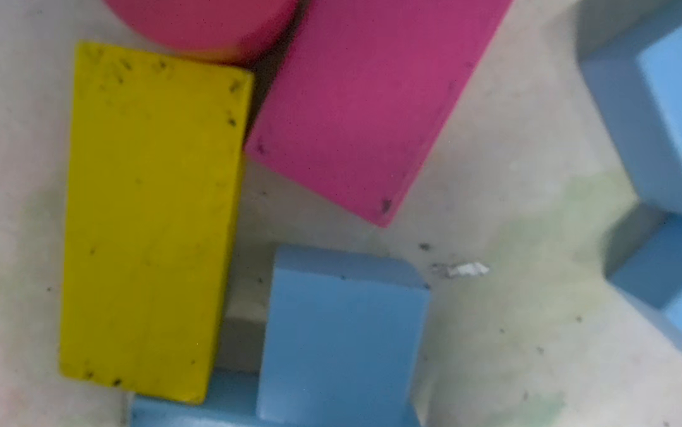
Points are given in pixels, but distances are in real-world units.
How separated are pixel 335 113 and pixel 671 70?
0.05m

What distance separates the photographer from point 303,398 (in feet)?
0.27

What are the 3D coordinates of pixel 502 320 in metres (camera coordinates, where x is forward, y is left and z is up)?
(0.101, -0.033, -0.022)

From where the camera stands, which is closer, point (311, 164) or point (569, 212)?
point (311, 164)

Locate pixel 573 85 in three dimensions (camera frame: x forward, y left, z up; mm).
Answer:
(91, -43, 23)

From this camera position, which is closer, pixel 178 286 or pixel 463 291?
pixel 178 286

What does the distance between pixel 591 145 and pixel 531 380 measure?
4.9 cm

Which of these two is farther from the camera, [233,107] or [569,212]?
[569,212]

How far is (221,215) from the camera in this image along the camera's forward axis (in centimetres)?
7.2

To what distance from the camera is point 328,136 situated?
0.07 meters

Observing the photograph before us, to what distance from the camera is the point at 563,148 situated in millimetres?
93

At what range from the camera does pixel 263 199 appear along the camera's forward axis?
0.09 meters

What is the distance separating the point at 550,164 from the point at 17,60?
108mm

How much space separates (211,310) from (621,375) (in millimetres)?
91

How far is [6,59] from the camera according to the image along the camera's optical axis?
75 mm

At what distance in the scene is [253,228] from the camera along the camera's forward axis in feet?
0.29

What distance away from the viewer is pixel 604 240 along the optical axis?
9.9 cm

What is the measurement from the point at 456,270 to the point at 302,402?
0.04 meters

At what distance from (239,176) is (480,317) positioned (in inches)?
2.36

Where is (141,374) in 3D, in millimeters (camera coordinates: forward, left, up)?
(78, 39, -30)

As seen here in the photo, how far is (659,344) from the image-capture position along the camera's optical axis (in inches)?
4.19
